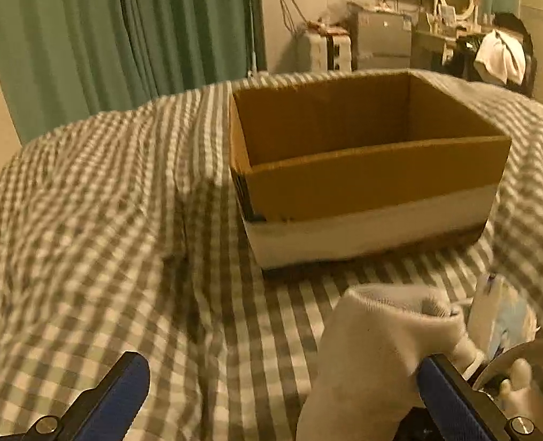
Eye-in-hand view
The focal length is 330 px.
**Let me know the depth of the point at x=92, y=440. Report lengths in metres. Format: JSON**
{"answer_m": 0.059}

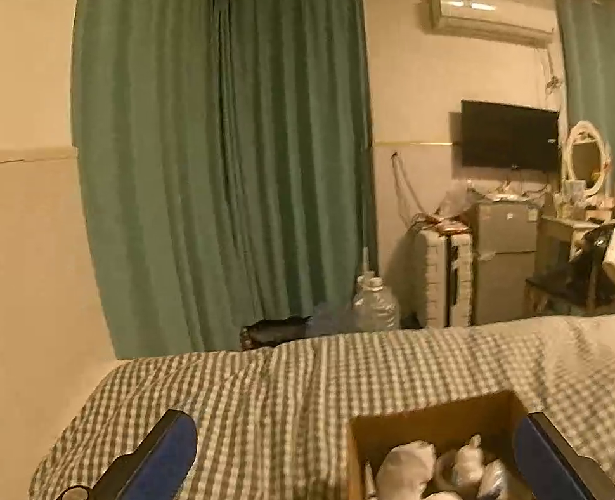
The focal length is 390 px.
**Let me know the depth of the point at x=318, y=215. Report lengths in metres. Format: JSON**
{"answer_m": 2.468}

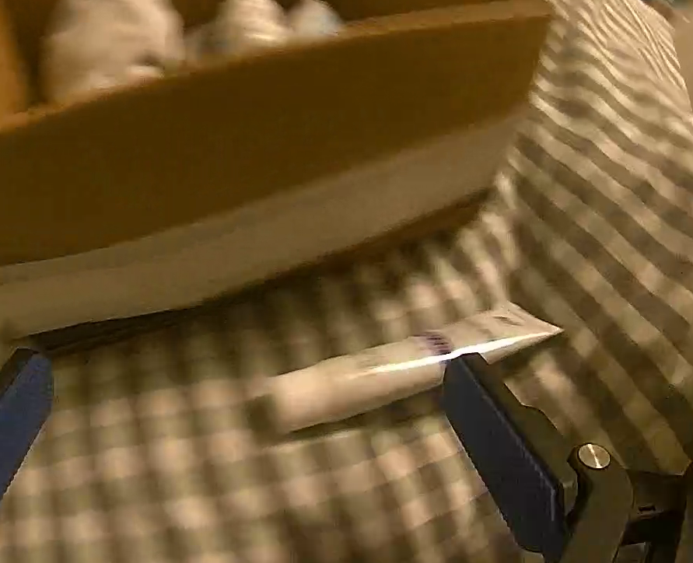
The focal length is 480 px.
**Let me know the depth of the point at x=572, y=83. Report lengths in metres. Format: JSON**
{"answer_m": 0.246}

